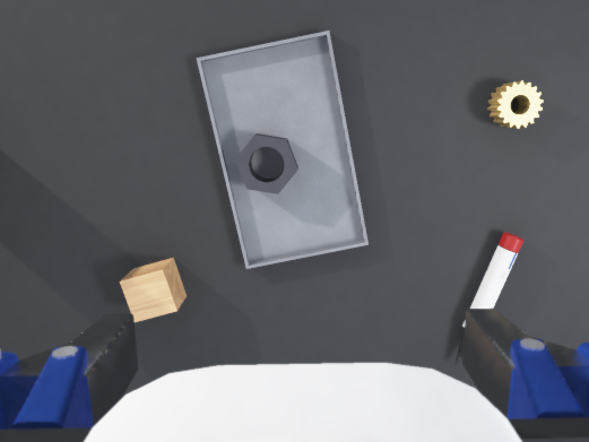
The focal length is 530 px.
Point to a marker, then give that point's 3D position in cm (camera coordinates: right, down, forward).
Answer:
(494, 278), at (15.1, 4.3, 39.3)

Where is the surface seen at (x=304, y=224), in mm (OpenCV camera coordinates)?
(8, 3, 399)

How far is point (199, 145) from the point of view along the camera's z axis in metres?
0.392

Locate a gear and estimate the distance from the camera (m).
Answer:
(523, 107), 0.371 m

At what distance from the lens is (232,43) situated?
377 millimetres

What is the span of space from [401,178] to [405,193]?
0.49 inches

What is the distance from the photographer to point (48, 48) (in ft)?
1.246

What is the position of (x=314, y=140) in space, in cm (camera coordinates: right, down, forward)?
(1.5, -5.9, 38.6)

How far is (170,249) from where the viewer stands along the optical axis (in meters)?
0.408

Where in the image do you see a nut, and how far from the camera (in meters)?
(253, 176), 0.372 meters

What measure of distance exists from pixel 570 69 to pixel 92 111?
347mm

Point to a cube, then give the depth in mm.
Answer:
(154, 289), 381 mm

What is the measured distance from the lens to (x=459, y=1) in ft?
1.209

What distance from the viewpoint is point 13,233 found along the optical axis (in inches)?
16.03

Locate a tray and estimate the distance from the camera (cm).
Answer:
(315, 133), 38.5 cm

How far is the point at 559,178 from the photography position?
392 millimetres

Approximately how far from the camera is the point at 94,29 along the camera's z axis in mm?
377
